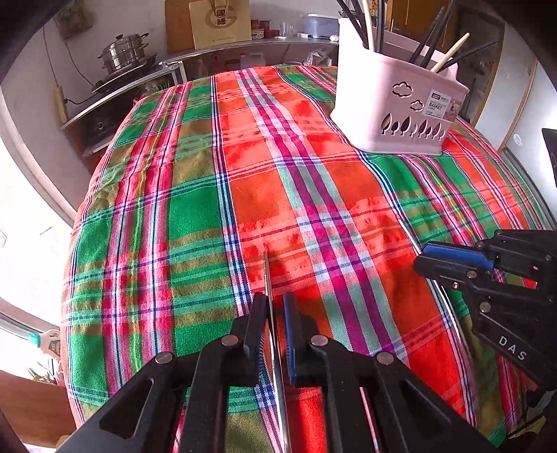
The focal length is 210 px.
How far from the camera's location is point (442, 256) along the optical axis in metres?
0.112

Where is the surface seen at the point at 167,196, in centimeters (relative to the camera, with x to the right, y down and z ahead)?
(-9.6, -4.2, 16.9)

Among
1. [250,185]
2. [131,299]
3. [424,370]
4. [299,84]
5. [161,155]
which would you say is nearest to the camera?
[424,370]

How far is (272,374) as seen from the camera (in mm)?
102

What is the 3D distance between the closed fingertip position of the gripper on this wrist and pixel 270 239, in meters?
0.041

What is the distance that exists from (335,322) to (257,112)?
0.835 ft

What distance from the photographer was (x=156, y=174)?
0.601 ft

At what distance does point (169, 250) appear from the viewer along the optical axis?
143 mm

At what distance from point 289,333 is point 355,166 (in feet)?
0.536

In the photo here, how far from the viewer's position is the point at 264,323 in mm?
96

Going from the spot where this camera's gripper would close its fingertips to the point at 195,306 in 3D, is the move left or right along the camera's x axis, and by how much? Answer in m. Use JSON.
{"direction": "left", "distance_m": 0.051}

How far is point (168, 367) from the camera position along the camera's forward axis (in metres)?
0.061

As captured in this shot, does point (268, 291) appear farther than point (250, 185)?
No

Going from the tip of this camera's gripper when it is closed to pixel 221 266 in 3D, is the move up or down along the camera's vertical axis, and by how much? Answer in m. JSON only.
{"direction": "up", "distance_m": 0.020}

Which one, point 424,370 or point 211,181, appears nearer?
point 424,370

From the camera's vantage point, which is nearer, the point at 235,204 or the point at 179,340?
the point at 179,340

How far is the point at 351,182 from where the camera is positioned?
172 millimetres

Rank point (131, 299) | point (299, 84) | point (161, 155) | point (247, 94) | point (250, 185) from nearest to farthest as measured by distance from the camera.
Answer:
point (131, 299) → point (250, 185) → point (161, 155) → point (247, 94) → point (299, 84)

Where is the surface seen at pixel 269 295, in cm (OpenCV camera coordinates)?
(-0.4, 3.1, 12.6)

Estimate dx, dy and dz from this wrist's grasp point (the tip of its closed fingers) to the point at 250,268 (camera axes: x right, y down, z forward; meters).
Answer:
(-0.016, -0.019, 0.006)

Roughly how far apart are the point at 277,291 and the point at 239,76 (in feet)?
1.425

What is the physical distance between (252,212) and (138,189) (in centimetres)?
12.4

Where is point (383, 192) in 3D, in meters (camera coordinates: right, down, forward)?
(0.094, -0.045, 0.167)

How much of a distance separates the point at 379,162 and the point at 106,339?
0.284 m

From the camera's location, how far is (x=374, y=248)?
0.142m

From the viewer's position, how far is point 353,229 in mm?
149

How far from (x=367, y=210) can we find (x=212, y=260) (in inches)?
4.83
